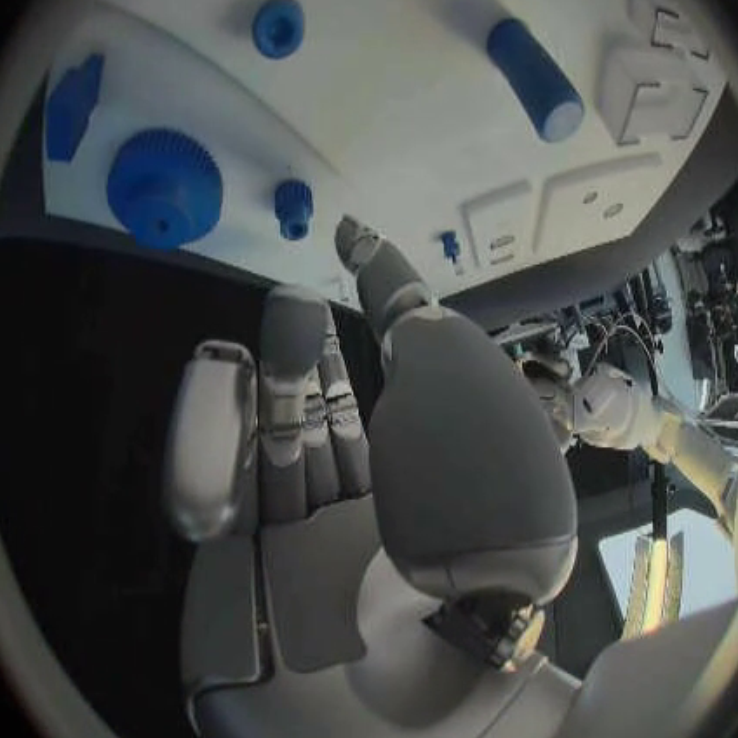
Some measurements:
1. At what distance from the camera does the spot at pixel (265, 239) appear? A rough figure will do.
Around 145 mm
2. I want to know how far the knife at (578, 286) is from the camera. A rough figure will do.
Not in frame
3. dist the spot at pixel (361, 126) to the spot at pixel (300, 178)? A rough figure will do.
Around 41 mm
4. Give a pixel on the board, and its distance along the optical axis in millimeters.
(404, 100), 70 mm
